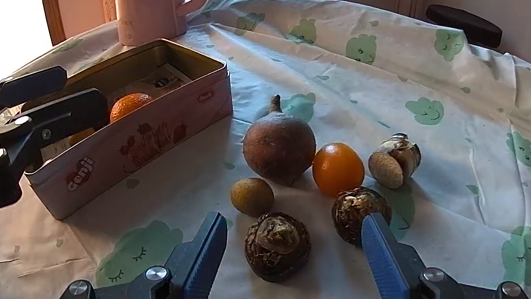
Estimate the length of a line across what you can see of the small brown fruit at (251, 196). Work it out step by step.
True size ~ 2.6 cm
Edges: (233, 206), (271, 187)
Apparent size = sqrt((271 - 233)**2 + (206 - 187)**2) = 42 px
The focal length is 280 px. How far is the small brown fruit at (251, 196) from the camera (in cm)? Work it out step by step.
Distance = focal length * true size / apparent size = 280 * 2.6 / 42 = 17.3 cm
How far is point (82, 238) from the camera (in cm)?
14.9
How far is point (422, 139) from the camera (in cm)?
24.4
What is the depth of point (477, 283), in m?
0.134
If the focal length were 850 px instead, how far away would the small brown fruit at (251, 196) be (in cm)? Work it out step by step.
Distance = focal length * true size / apparent size = 850 * 2.6 / 42 = 52.6 cm
